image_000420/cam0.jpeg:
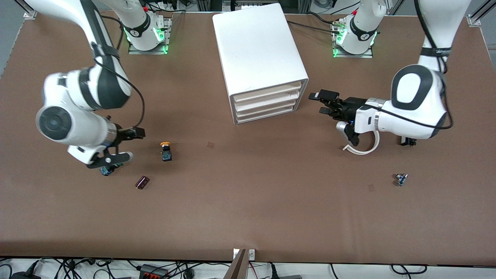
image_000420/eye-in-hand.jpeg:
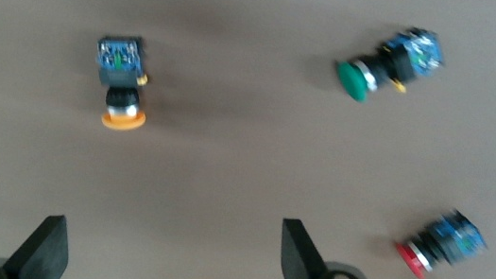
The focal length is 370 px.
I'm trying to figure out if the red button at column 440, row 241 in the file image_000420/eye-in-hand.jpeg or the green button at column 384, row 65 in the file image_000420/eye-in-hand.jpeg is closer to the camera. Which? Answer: The green button.
